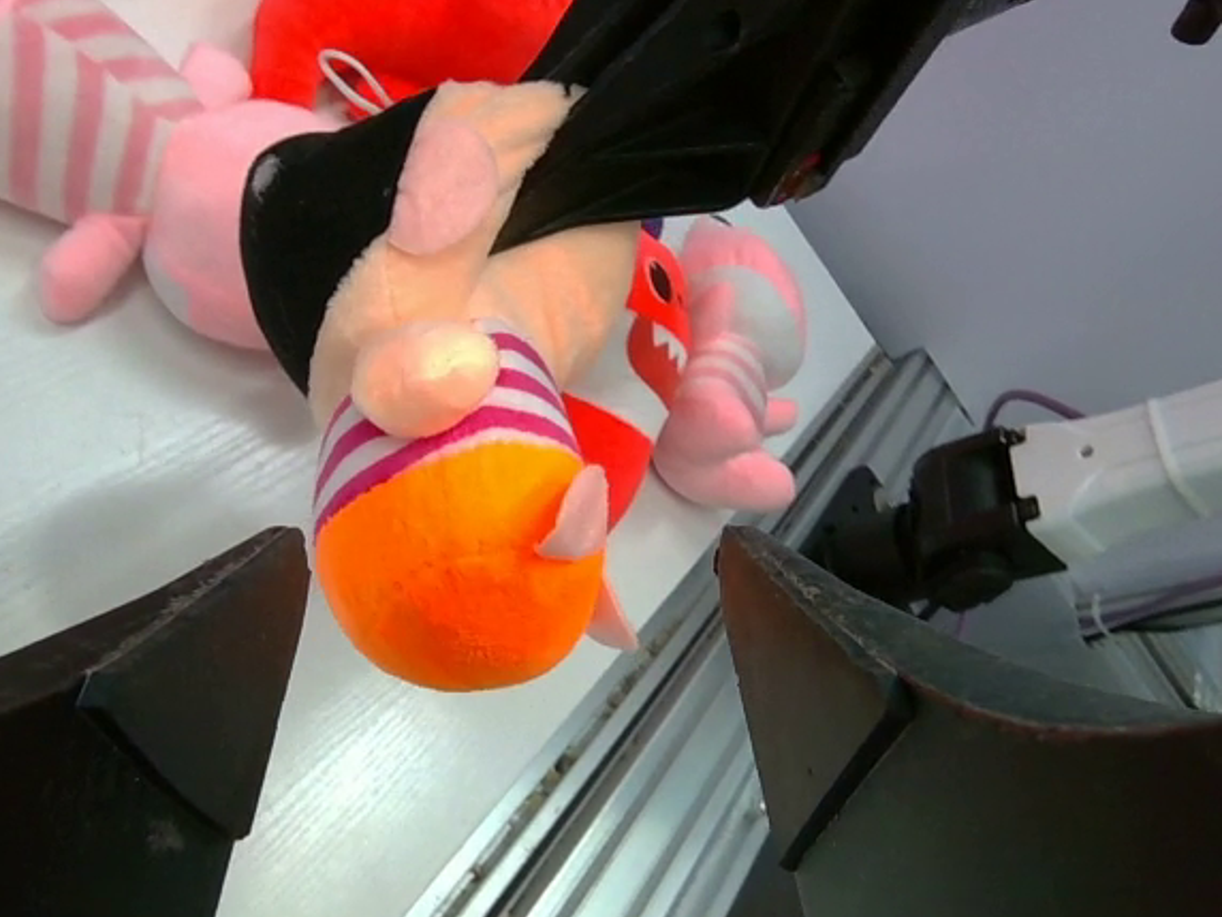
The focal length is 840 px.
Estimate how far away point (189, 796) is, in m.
0.10
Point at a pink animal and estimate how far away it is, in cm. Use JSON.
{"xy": [41, 105], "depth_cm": 29.2}
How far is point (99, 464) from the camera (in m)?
0.32
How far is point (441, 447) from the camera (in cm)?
16.7
